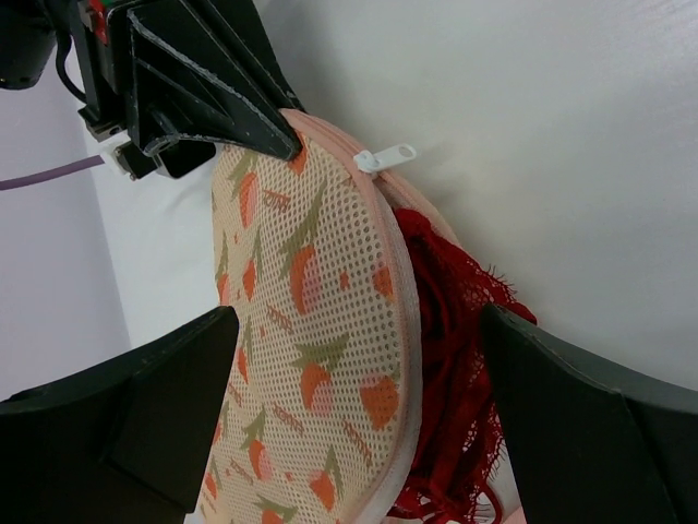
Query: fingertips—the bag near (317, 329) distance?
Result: 2.5 cm
